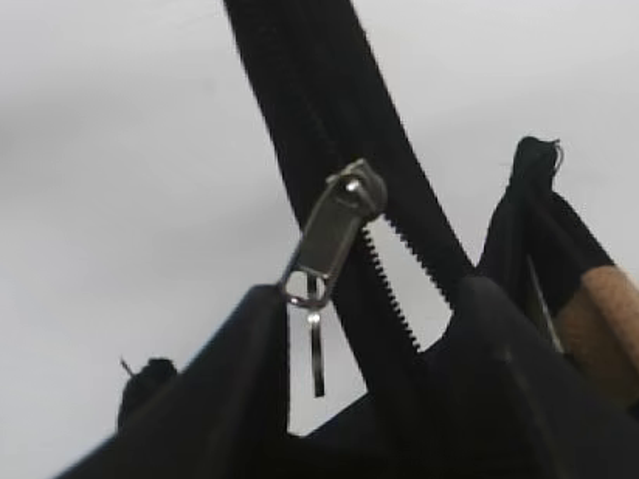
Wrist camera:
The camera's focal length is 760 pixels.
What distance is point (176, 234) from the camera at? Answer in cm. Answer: 39.3 cm
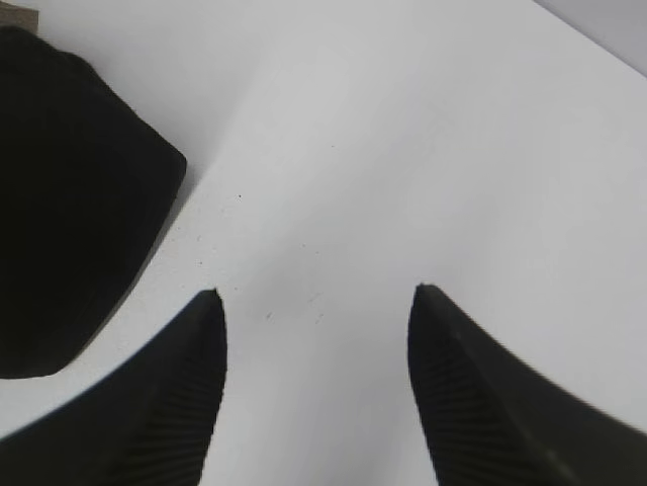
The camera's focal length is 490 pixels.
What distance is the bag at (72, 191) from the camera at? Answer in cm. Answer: 20.3 cm
